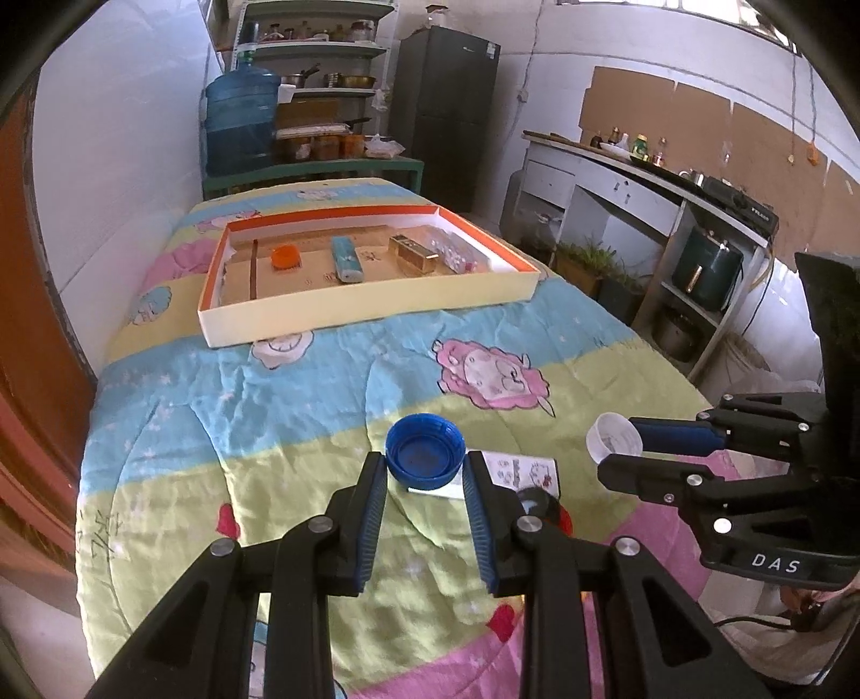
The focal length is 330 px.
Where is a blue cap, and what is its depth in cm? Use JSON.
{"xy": [425, 447], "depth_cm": 12.8}
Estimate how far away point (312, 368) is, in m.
0.208
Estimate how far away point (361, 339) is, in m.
0.235
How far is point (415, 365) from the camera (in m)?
0.224
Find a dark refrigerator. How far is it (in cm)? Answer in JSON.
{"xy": [437, 120], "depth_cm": 170.5}
